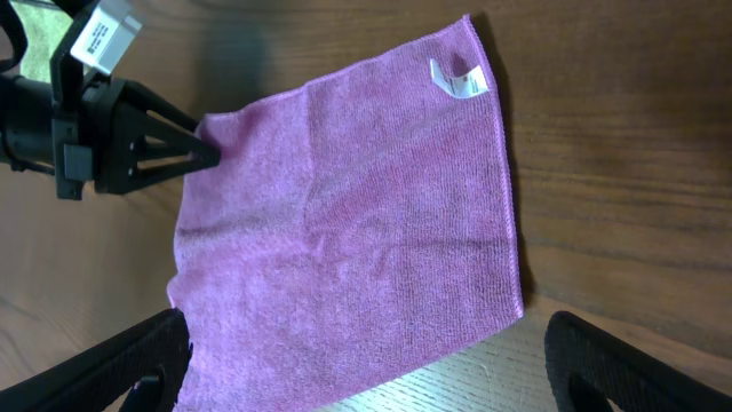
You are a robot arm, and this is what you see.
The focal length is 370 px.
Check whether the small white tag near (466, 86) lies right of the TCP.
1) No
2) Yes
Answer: 2)
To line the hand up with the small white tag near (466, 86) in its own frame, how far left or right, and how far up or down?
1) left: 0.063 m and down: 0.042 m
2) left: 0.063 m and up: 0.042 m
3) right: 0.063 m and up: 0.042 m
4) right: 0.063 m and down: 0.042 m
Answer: 3)
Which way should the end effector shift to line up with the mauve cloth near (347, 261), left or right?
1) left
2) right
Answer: 1)
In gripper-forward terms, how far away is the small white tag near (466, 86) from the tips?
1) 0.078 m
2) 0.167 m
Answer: 2)
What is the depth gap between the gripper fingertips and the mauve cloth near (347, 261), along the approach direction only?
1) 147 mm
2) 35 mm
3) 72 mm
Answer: 1)
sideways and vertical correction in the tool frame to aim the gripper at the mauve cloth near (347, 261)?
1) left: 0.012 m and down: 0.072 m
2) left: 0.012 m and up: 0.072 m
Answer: 1)
